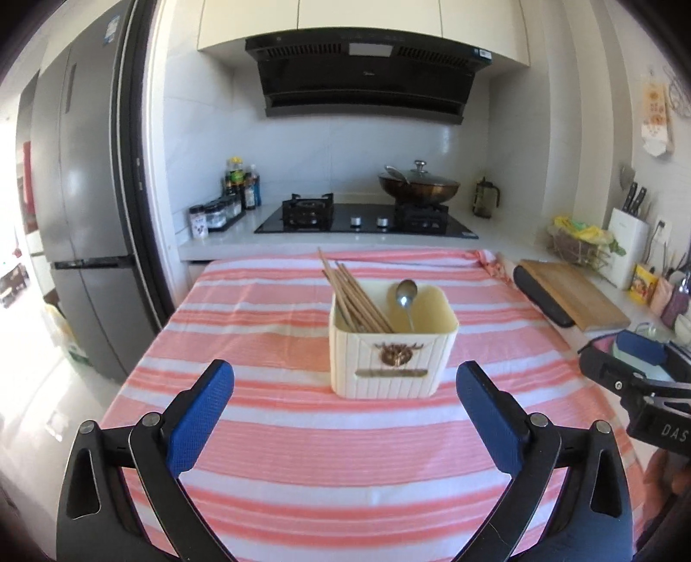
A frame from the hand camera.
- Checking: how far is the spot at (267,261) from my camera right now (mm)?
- 704 mm
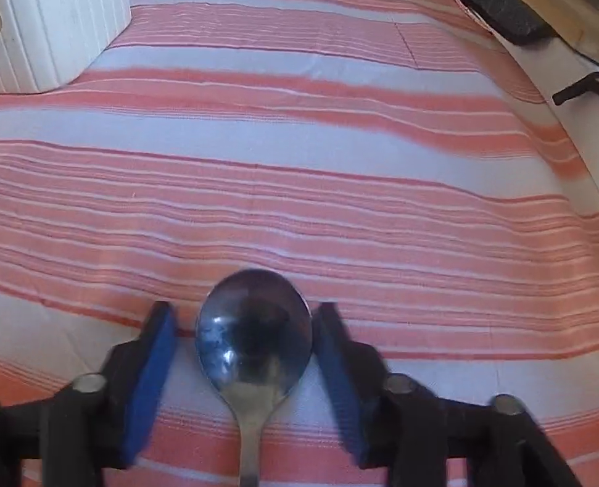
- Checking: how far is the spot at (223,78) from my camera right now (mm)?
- 200 mm
